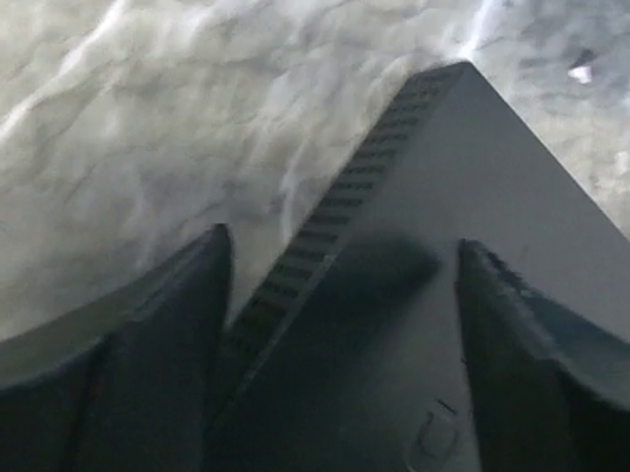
> From the camera, how far is point (563, 262)?
Somewhere near 6.8 inches.
> From the camera, how far is point (393, 185)?
Somewhere near 5.8 inches.
> From the camera, how far is point (242, 323)?
Somewhere near 5.9 inches.
> From the camera, how far is point (59, 42)?
Somewhere near 5.5 inches.
